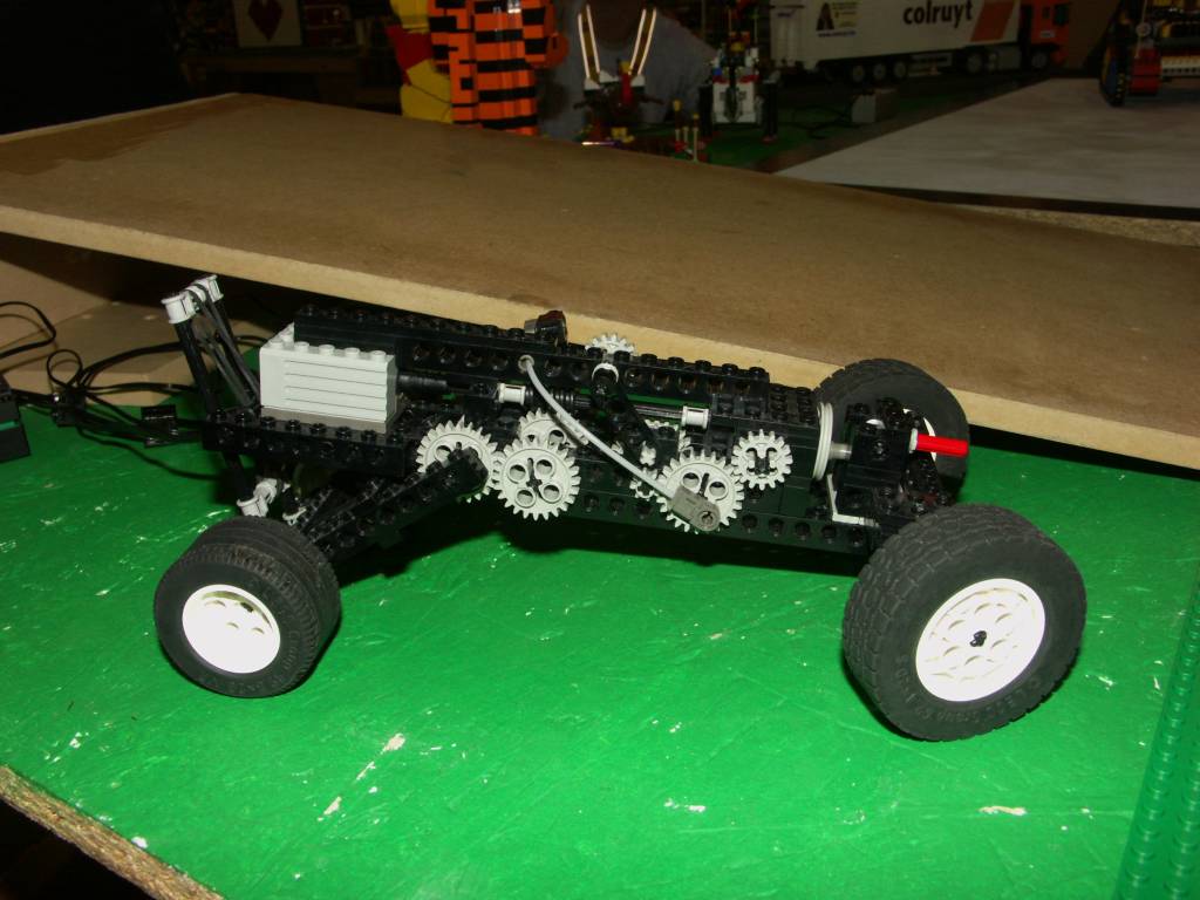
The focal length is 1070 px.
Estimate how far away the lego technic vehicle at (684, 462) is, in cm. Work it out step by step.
Edge pixels: (170, 566), (1087, 619)
True size ~ 29.2 cm
Size in pixels = sqrt((1087 - 170)**2 + (619 - 566)**2) = 919 px
Depth = focal length * true size / size in pixels = 1070 * 29.2 / 919 = 34.0 cm
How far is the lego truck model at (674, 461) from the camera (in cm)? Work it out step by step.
Edge pixels: (167, 568), (1085, 625)
True size ~ 29.2 cm
Size in pixels = sqrt((1085 - 167)**2 + (625 - 568)**2) = 920 px
Depth = focal length * true size / size in pixels = 1070 * 29.2 / 920 = 34.0 cm
